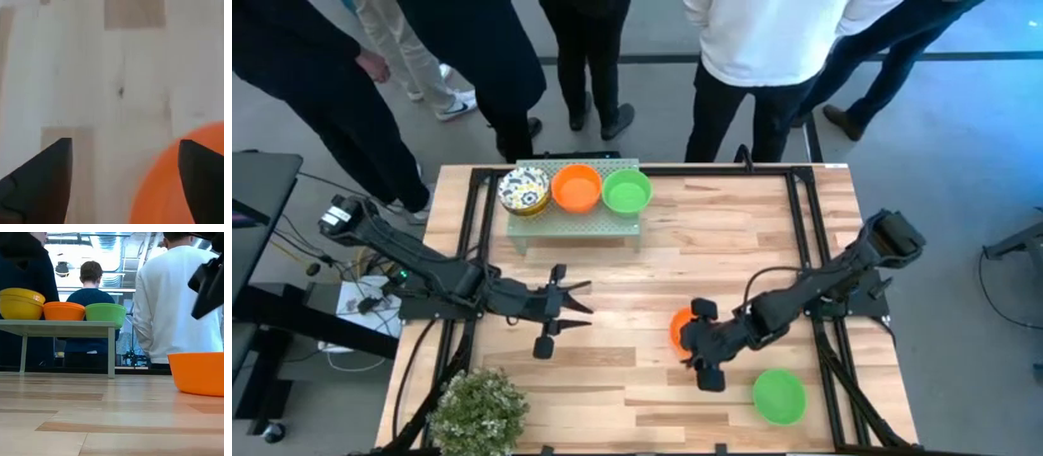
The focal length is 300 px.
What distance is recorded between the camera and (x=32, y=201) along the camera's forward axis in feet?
0.207

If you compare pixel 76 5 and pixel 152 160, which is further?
pixel 76 5

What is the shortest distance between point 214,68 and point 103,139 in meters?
0.093

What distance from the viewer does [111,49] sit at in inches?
8.69

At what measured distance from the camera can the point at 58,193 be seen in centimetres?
8.4

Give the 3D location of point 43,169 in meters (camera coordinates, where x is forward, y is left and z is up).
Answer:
(0.079, 0.018, -0.015)

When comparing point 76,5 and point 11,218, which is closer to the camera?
point 11,218

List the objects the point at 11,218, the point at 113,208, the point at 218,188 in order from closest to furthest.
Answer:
the point at 11,218 → the point at 218,188 → the point at 113,208

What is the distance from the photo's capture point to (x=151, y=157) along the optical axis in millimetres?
199

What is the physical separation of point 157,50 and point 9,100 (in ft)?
0.376

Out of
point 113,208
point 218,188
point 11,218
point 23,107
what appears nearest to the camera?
point 11,218

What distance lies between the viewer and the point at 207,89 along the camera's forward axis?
0.683ft

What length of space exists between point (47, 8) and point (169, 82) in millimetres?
113

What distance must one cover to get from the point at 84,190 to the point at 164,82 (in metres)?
0.092

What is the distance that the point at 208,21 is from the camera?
221mm

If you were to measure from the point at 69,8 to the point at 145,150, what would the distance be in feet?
0.410

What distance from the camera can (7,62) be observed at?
0.224 meters

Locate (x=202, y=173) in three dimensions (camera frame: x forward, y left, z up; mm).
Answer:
(88, -26, -18)

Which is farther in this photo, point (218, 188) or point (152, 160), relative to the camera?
point (152, 160)

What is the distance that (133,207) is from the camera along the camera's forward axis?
19.1cm

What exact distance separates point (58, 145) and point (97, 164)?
4.16 inches

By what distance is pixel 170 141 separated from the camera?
7.92 inches

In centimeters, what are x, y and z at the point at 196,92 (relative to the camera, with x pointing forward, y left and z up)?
(20.8, -5.8, 1.4)
